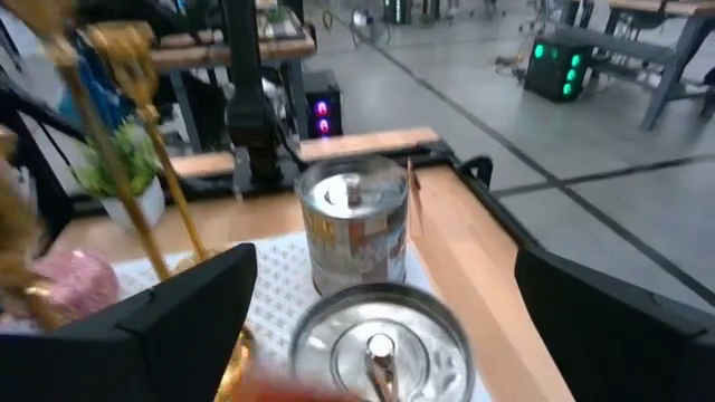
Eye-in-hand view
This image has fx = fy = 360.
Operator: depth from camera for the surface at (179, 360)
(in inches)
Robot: 2.7 inches or so.
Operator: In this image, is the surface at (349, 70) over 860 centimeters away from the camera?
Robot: no
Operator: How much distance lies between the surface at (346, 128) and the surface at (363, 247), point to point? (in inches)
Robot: About 106.2 inches, straight-line.
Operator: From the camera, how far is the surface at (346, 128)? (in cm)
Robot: Looks like 286.5 centimeters.
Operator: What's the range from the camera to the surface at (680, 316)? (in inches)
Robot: The camera is 2.6 inches from the surface at (680, 316).
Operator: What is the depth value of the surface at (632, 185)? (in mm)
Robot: About 2118 millimeters from the camera.
